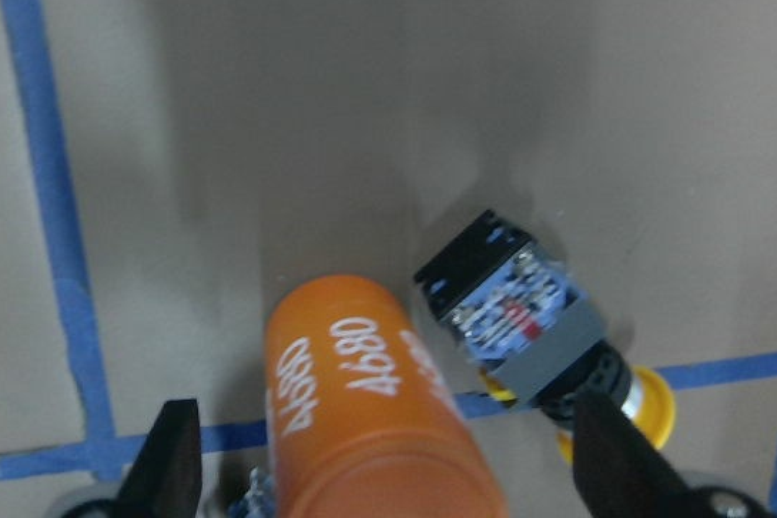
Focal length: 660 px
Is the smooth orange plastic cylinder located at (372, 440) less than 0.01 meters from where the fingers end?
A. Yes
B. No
B. No
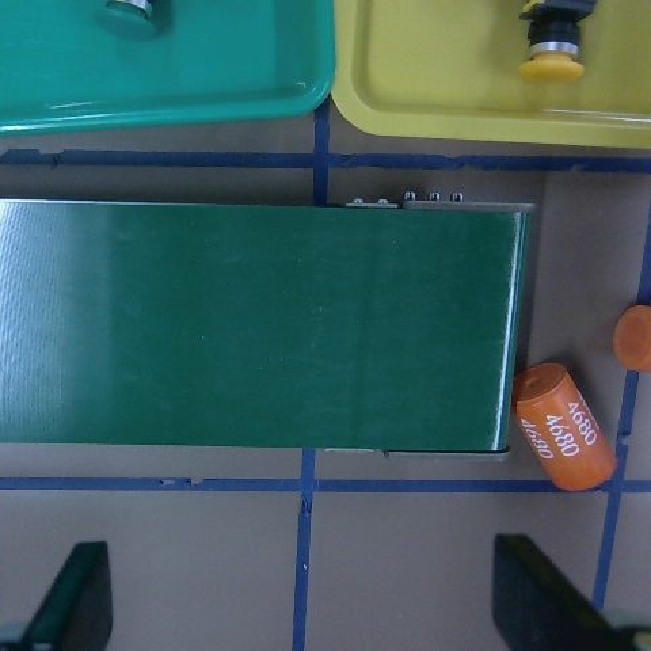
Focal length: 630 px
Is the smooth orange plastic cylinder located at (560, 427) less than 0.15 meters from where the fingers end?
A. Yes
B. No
B. No
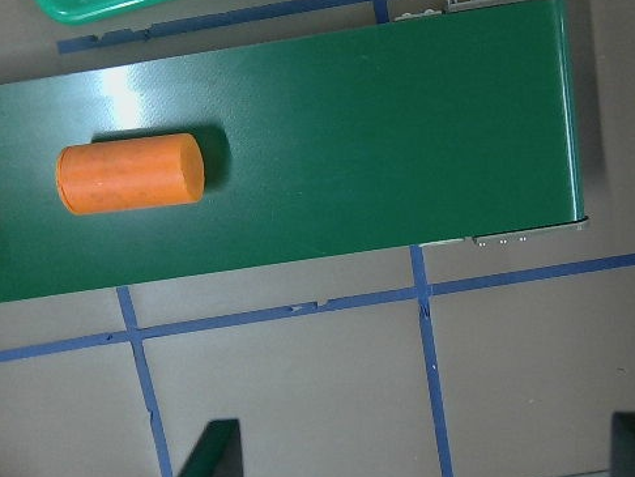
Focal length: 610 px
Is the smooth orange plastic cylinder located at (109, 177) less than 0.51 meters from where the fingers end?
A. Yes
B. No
A. Yes
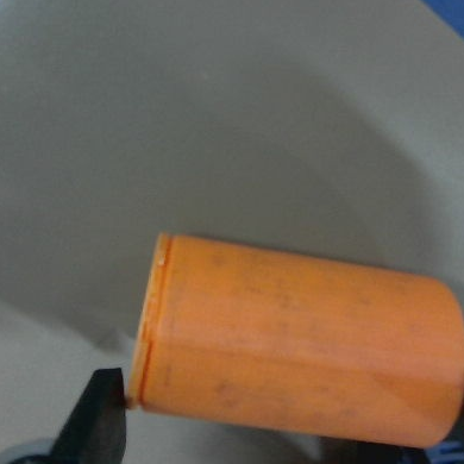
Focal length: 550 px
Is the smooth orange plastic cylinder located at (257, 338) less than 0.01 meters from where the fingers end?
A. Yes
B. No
B. No
